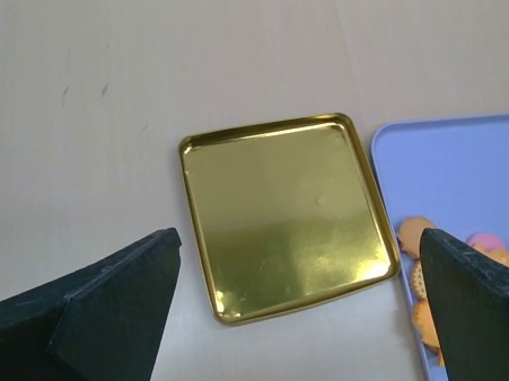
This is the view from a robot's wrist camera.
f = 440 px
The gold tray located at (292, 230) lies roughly 0.26 meters from the fingertips.
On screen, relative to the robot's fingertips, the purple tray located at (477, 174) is higher.
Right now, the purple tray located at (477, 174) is 0.37 meters from the gripper tips.
